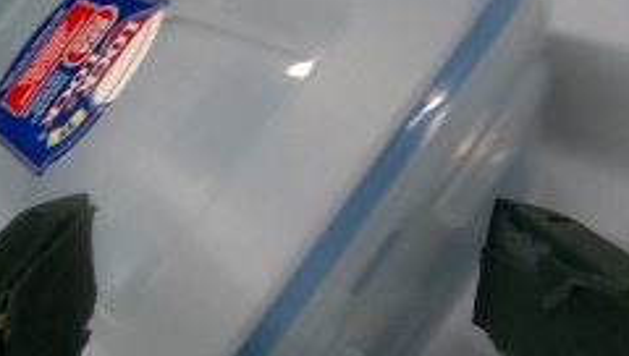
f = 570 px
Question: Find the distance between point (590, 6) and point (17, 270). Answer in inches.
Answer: 6.4 inches or so.

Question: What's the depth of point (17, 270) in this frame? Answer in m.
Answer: 0.068 meters from the camera.

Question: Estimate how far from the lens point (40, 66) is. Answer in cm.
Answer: About 15.4 centimeters from the camera.

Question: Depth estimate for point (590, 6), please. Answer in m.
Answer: About 0.169 meters from the camera.

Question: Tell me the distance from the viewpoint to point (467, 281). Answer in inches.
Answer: That's 5.8 inches.

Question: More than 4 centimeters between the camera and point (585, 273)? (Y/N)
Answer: Y.

